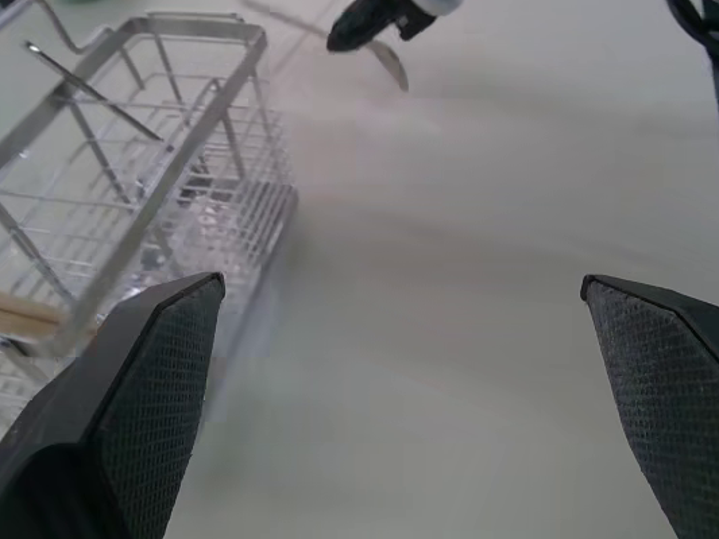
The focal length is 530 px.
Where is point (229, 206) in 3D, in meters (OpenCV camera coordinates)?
(-0.078, -0.038, 0.322)

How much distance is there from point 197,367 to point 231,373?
224 mm

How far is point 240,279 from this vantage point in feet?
1.104

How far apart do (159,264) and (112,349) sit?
0.197 m

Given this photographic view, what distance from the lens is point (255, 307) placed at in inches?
12.97

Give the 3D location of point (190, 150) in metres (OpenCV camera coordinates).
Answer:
(-0.073, -0.052, 0.230)

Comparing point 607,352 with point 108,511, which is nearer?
point 108,511

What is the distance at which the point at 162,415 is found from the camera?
0.072 metres

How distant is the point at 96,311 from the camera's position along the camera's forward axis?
188 millimetres

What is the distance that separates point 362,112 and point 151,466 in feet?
1.337

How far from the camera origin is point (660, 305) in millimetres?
78

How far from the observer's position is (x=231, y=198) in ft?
1.057

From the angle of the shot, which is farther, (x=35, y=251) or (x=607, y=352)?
(x=35, y=251)

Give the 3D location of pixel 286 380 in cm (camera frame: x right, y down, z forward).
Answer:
(-4.0, 6.1, 29.8)

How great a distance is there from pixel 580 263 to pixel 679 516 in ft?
0.924

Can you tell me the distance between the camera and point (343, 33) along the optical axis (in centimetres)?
36.0

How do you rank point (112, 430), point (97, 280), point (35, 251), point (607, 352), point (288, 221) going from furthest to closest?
point (288, 221) → point (35, 251) → point (97, 280) → point (607, 352) → point (112, 430)

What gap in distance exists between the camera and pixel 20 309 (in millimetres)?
222

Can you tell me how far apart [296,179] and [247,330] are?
0.434ft

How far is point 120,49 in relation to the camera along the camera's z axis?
29.9 cm

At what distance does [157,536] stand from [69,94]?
0.863ft

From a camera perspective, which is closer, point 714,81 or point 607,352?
point 607,352

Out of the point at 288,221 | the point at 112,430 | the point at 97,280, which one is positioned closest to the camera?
the point at 112,430
